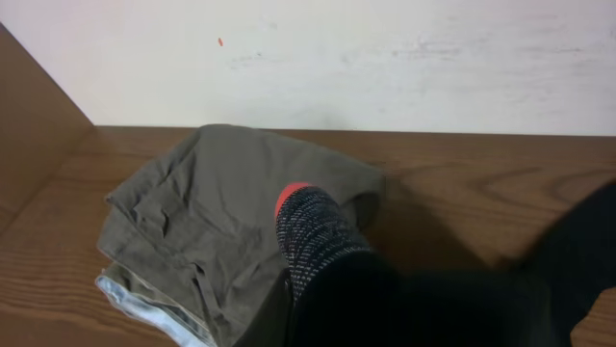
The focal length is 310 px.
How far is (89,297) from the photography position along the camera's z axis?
403 mm

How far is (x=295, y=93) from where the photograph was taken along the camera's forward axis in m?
0.492

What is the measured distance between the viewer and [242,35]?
427mm

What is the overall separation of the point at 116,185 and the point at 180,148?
0.187 m

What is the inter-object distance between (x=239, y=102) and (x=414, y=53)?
0.284 meters

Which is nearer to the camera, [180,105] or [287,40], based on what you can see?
[287,40]

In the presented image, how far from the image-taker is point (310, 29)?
15.89 inches

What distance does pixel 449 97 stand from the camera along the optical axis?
1.480 feet

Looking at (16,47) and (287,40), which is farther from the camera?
(16,47)

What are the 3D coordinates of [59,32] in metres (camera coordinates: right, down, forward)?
(-0.382, -0.215, 0.470)

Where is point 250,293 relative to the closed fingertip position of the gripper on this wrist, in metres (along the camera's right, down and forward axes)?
(-0.053, 0.074, 0.187)

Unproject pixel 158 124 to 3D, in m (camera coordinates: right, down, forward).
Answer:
(-0.296, -0.096, 0.605)

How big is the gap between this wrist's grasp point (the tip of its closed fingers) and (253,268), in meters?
0.209

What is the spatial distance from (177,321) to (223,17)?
0.372 m

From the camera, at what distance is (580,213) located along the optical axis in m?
0.382

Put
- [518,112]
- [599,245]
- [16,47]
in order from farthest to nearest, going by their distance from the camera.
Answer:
[16,47], [518,112], [599,245]

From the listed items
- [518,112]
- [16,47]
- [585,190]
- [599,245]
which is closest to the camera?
[599,245]

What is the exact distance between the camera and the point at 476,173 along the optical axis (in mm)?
448

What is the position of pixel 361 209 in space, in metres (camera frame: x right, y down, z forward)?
(0.056, 0.039, 0.345)

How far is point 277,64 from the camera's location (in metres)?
0.454

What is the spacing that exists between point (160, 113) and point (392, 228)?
461 mm

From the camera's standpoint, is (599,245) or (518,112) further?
(518,112)

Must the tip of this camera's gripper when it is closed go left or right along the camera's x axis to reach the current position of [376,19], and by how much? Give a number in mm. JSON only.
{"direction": "right", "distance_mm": 82}

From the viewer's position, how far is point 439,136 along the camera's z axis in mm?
499

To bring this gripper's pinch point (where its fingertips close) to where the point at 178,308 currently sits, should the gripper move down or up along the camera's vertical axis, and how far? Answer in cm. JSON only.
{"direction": "down", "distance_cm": 11.1}

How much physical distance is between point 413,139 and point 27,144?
0.643 m

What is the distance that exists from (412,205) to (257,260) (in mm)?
235
